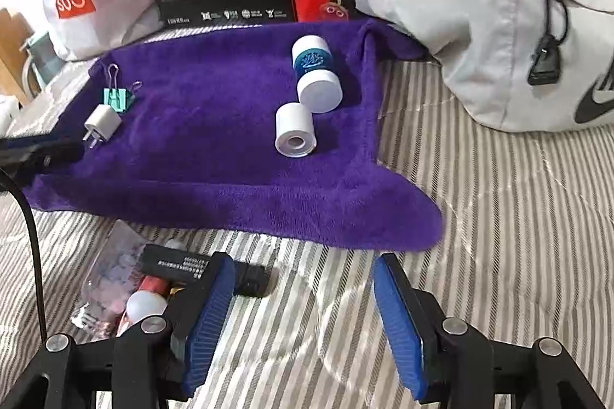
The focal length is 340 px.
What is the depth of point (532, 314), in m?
0.160
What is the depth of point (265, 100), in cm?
30.2
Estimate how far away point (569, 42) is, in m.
0.163
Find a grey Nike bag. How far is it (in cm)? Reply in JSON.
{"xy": [551, 22], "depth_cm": 16.1}
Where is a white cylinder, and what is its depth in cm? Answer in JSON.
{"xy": [296, 136], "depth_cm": 23.9}
